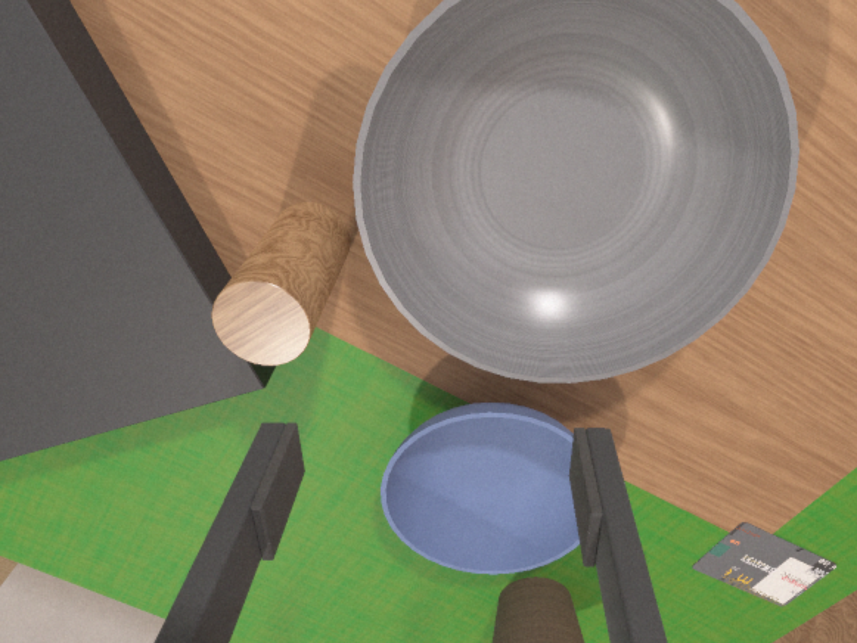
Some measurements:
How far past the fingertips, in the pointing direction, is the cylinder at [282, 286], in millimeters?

104 mm.

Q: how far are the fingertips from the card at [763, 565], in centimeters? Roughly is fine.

Distance is 39 cm.

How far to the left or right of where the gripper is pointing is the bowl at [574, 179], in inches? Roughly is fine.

2 in right, approximately.

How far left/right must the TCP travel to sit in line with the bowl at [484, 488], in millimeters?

13 mm right, approximately.

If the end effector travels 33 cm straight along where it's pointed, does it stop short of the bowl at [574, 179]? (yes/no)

No.

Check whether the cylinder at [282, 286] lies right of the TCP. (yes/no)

No.

